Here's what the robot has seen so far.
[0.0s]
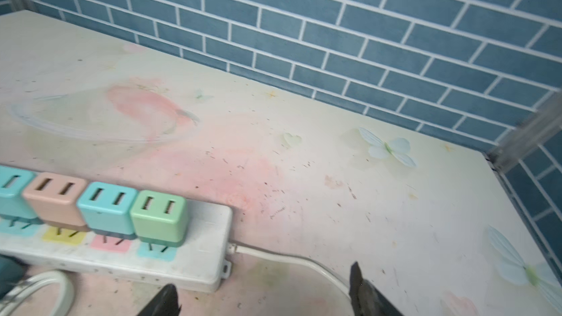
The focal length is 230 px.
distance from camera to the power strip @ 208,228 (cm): 23.5
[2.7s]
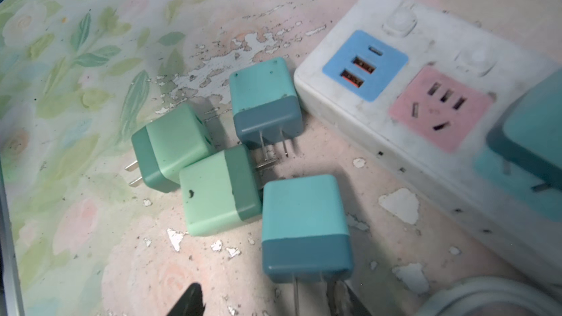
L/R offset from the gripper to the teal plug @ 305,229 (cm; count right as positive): 2.1
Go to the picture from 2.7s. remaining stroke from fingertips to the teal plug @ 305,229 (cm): 2.1
